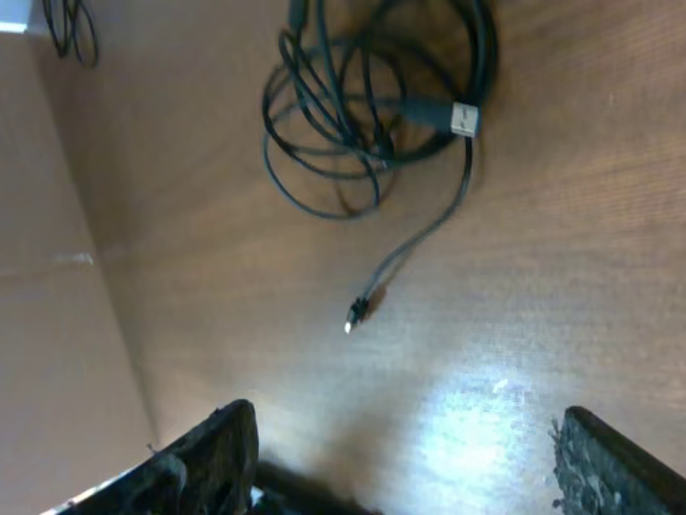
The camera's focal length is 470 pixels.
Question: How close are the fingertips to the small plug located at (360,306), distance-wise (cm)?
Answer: 23.9

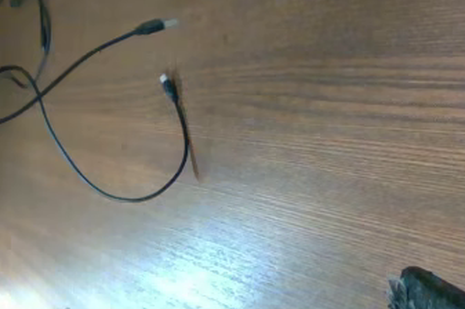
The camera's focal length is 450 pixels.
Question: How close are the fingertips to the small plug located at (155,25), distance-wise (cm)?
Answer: 37.6

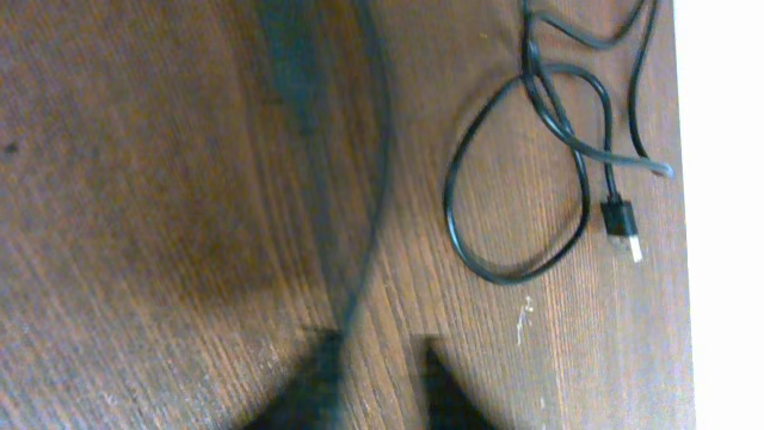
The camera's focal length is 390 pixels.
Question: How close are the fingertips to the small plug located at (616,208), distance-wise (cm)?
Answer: 15.0

